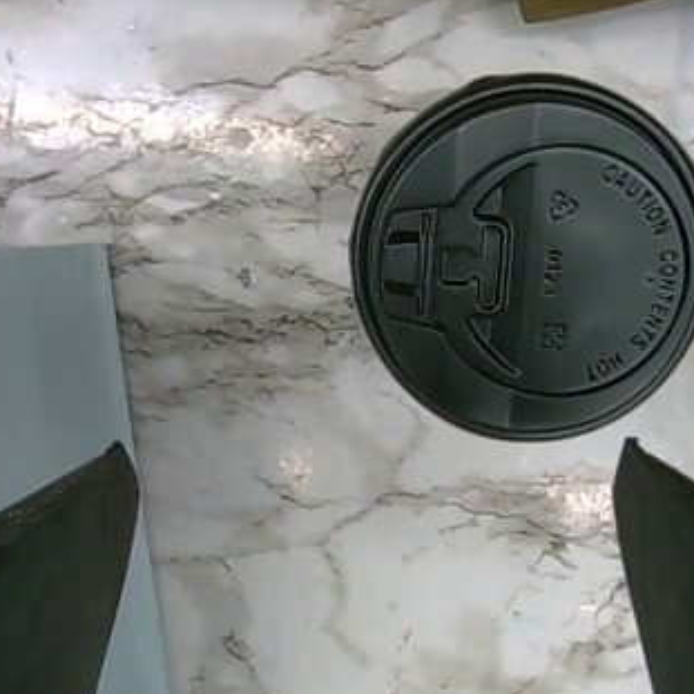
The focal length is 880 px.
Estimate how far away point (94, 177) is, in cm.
32.9
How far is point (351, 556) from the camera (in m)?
0.349
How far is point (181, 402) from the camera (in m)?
0.342
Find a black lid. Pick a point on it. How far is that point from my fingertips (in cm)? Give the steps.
Where the fingertips would meet: at (371, 471), depth: about 14.9 cm
Black lid: at (532, 244), depth: about 20.5 cm
Ahead = object depth - fingertip depth = 20.5 - 14.9 = 5.6 cm
Right of the fingertips: about 3.5 cm
Down from the fingertips: about -4.6 cm
Total distance = sqrt(ahead^2 + right^2 + down^2) = sqrt(5.6^2 + 3.5^2 + (-4.6)^2) = 8.0 cm
